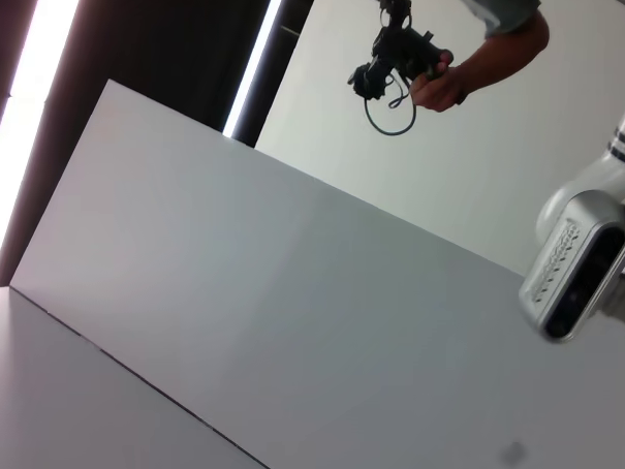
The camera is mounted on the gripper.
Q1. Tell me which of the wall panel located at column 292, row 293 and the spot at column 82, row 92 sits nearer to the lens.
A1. wall panel located at column 292, row 293

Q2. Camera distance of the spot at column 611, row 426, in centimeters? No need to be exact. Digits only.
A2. 73

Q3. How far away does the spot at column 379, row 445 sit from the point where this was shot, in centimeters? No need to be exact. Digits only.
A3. 81

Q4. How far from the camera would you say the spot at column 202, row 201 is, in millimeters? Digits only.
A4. 926

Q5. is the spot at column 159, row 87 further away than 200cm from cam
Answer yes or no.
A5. Yes

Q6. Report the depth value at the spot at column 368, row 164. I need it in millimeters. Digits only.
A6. 2200

